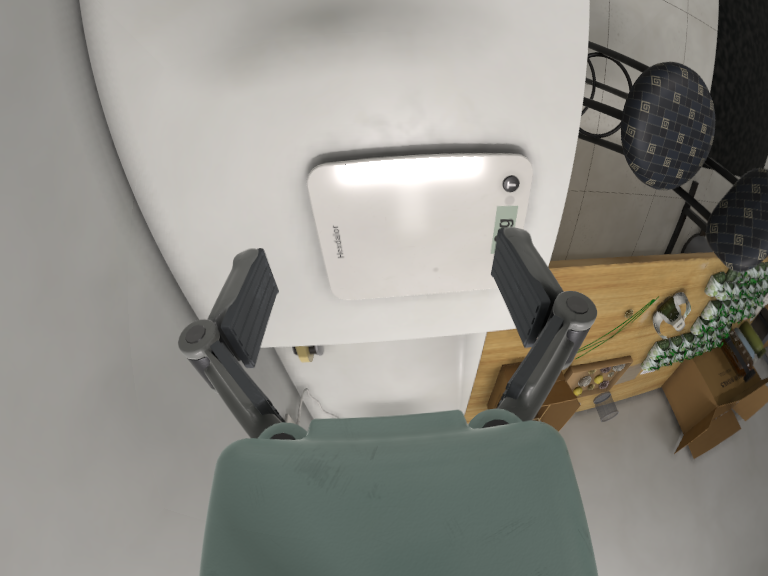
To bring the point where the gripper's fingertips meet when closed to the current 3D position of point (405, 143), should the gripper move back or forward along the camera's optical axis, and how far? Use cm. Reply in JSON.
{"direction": "forward", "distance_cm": 14.6}

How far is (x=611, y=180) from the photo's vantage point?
1.229 meters

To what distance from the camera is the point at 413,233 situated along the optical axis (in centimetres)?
32.8

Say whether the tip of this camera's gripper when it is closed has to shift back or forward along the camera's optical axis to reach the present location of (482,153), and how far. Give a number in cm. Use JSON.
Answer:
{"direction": "forward", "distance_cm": 13.8}

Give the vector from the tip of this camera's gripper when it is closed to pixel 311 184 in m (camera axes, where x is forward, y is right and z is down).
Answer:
(0.152, -0.066, -0.084)

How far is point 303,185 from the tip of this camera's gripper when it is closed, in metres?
0.208

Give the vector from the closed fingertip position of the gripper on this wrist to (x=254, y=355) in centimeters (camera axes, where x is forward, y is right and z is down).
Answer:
(-2.4, -4.7, 3.7)

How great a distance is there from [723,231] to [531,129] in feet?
1.691

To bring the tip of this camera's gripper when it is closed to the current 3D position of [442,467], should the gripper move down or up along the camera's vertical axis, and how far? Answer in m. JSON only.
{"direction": "down", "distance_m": 0.042}

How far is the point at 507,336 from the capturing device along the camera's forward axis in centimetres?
75.0

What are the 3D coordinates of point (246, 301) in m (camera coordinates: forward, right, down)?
(0.109, -0.049, 0.005)

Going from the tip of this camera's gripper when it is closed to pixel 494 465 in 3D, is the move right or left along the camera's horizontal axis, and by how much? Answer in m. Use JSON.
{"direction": "right", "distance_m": 0.020}

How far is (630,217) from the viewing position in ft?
4.466

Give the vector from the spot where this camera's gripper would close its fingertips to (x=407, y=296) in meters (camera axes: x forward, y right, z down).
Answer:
(0.276, 0.031, 0.023)

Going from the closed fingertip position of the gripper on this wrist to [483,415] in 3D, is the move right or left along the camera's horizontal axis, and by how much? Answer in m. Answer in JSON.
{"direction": "right", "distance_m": 0.024}

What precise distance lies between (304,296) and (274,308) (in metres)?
0.050

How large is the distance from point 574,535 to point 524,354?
857mm

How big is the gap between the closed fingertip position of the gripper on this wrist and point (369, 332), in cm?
33.0

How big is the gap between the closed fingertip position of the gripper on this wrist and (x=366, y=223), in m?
0.191

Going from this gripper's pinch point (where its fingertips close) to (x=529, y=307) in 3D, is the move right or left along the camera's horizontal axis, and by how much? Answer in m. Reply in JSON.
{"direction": "right", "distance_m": 0.050}
